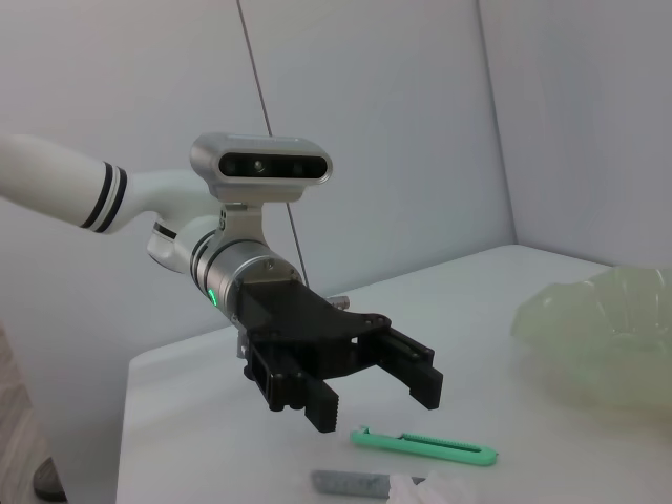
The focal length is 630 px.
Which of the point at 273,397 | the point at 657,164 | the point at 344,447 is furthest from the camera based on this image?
the point at 657,164

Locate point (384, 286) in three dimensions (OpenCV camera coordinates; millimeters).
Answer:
(60, 48, 923)

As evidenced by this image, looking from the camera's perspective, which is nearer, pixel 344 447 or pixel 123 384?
pixel 344 447

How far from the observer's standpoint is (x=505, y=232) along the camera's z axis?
3.349 feet

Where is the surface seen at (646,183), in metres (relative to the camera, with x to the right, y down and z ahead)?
(0.334, -0.077, 0.708)

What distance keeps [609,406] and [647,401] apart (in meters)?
0.027

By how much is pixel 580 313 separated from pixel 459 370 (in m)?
0.120

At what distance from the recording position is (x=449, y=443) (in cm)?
46.6

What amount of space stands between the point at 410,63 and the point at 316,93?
0.147 meters

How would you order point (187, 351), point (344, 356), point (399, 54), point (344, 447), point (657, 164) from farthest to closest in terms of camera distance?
1. point (399, 54)
2. point (187, 351)
3. point (657, 164)
4. point (344, 447)
5. point (344, 356)

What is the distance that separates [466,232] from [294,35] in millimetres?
395

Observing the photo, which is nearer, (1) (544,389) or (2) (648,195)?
(1) (544,389)

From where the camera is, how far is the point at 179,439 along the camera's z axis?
1.902ft

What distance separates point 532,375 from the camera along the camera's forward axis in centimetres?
55.5

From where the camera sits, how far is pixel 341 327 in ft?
1.262

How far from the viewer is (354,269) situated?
965 mm

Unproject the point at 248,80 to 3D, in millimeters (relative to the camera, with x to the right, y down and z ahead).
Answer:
(-130, -236, 871)

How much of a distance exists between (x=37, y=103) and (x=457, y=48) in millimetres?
581

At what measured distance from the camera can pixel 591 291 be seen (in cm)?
59.2

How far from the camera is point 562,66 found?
2.595 ft

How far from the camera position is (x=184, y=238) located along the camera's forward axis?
510 mm

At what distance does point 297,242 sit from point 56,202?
0.467 m

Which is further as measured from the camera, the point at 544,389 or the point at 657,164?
the point at 657,164
